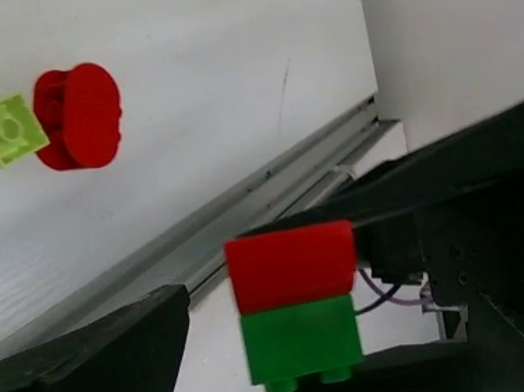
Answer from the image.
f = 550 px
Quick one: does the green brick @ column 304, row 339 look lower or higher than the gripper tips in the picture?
Lower.
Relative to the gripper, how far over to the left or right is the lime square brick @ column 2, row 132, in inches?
Left: 7.1 inches.
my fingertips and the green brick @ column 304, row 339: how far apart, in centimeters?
1.2 centimeters.
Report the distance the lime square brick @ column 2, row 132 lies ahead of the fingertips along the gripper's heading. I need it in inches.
5.8 inches.
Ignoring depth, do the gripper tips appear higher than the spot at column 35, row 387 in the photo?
Yes.
